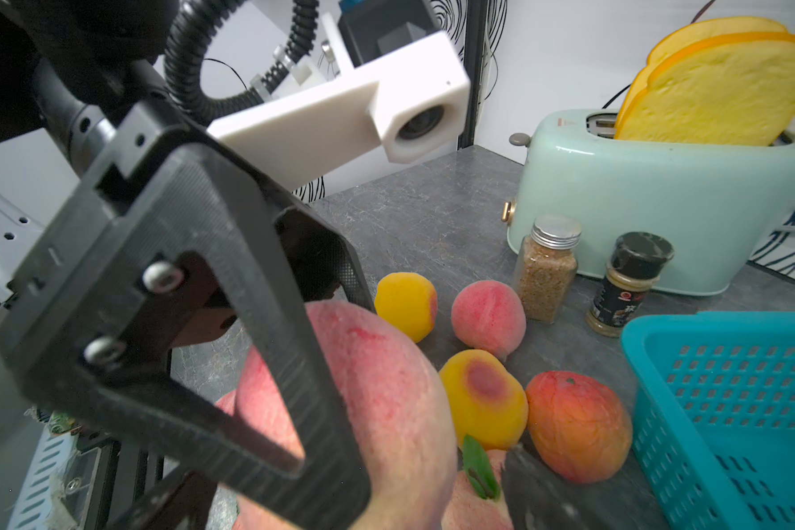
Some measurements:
Q1. To avoid the jar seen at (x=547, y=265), does the gripper go right or left?
A1. left

Q2. gripper needs to back off from the toaster — up or down in the frame?
A2. down

Q3. Looking at this image, is the jar placed to the right or the left of the teal basket seen at (x=713, y=408)?
A3. left

